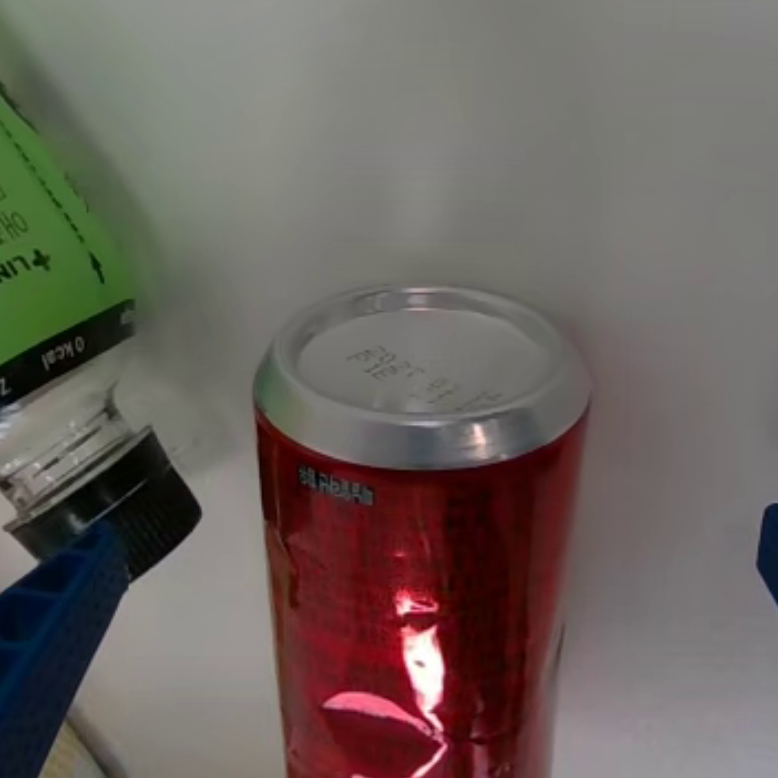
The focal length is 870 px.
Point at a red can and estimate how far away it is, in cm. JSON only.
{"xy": [420, 595], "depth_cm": 12.3}
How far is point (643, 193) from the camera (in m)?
0.141
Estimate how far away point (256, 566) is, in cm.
21.2
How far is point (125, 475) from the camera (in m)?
0.163
